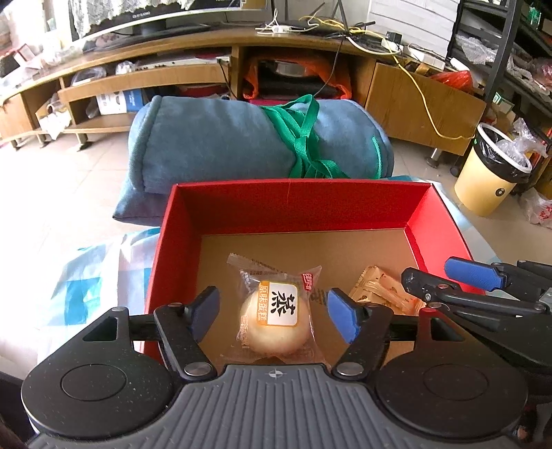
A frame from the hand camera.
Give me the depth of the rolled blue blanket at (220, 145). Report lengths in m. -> 0.263 meters
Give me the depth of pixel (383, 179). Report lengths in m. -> 0.335 meters
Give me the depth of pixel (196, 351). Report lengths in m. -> 0.068 meters
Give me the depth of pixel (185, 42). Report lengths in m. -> 0.545 meters
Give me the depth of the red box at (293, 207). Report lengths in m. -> 0.260 meters
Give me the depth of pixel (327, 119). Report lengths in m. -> 0.346 meters
